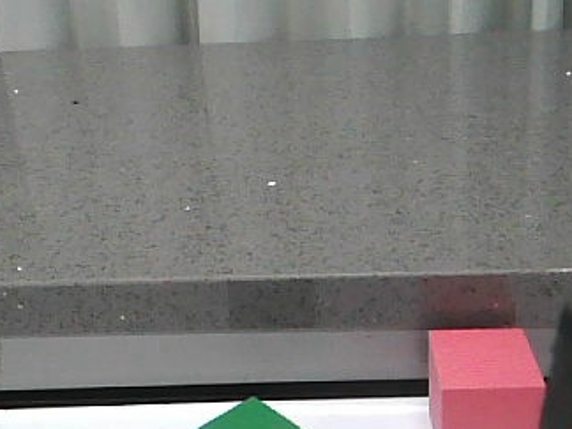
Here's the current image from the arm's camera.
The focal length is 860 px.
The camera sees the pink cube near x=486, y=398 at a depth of 20.1 inches.
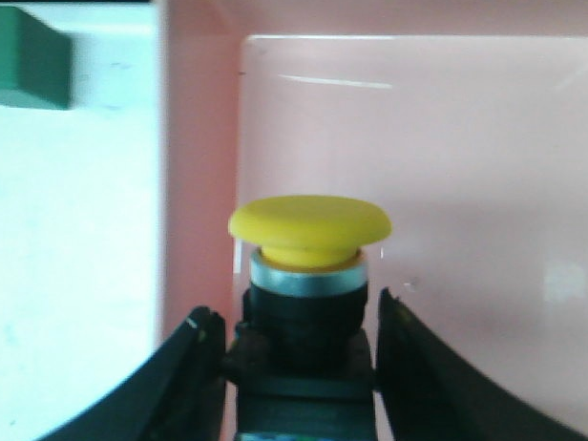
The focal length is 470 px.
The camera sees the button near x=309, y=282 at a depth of 3.9 inches.
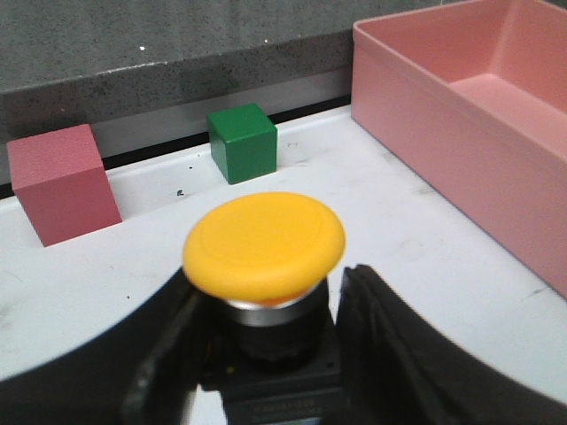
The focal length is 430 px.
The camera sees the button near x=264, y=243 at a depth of 3.8 inches.
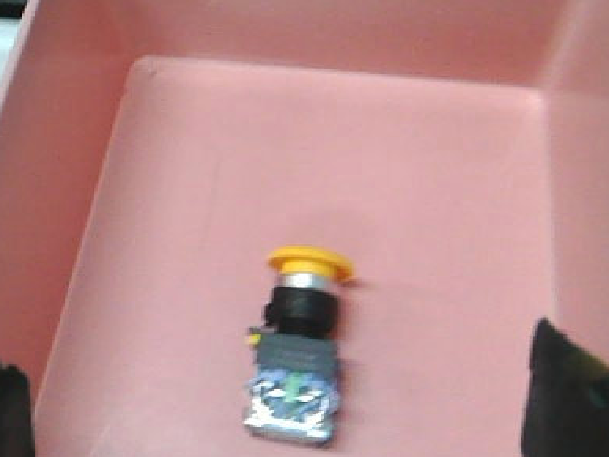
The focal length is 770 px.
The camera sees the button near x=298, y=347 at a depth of 12.3 inches.
